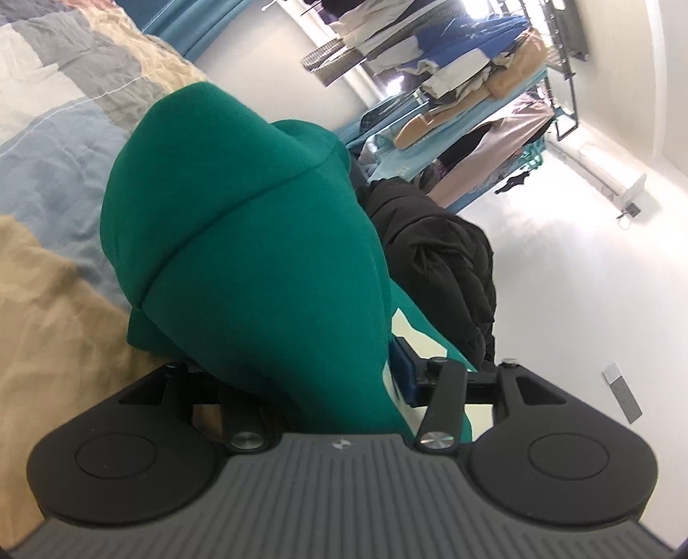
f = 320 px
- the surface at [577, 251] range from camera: 159.1 cm
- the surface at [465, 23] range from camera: 107.1 cm
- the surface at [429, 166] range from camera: 148.4 cm
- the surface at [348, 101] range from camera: 204.1 cm
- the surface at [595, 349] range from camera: 132.2 cm
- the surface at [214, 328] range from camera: 7.3 cm
